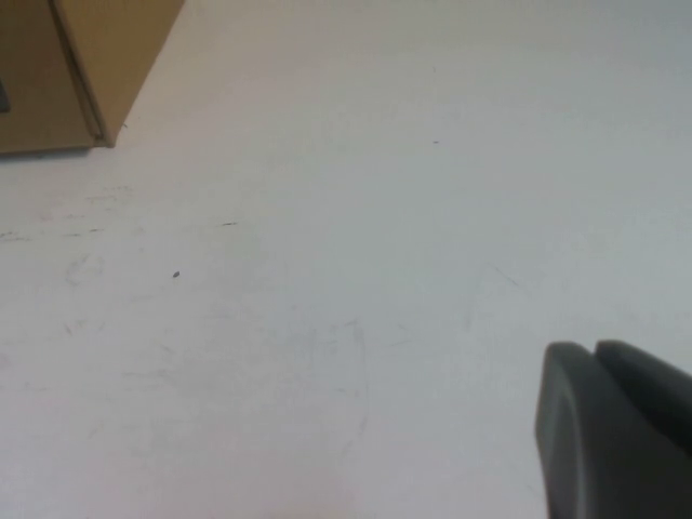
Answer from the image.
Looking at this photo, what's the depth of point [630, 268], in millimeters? 337 mm
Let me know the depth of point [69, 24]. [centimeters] 41.1 cm
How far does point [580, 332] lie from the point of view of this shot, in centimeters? 30.7 cm
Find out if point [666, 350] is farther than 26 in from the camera No
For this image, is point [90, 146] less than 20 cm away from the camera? No
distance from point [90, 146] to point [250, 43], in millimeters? 206 mm
